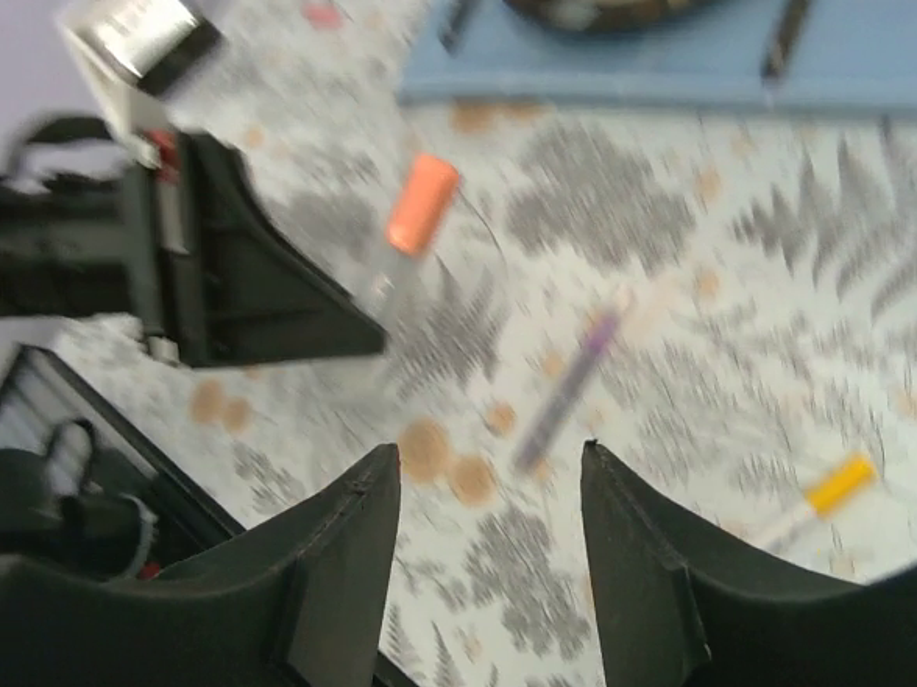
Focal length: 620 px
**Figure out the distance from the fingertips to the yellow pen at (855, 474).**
Approx. 20.0 centimeters

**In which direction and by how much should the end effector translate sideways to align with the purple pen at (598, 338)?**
5.7 centimeters right

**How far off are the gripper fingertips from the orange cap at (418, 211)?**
Approx. 16.4 centimeters

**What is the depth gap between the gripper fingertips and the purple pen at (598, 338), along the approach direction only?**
Approx. 15.5 centimeters

